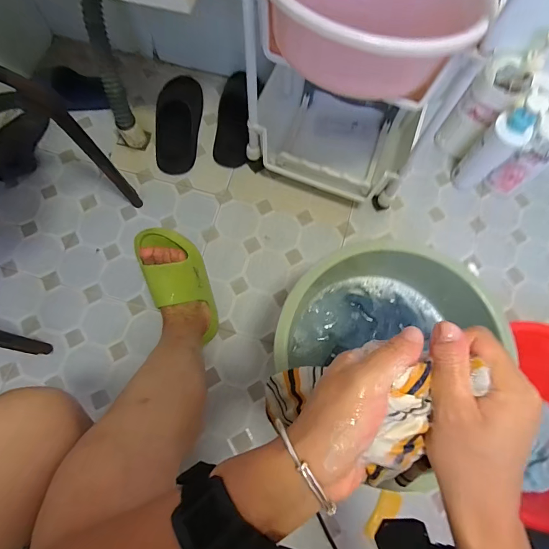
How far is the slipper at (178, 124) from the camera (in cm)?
85.9
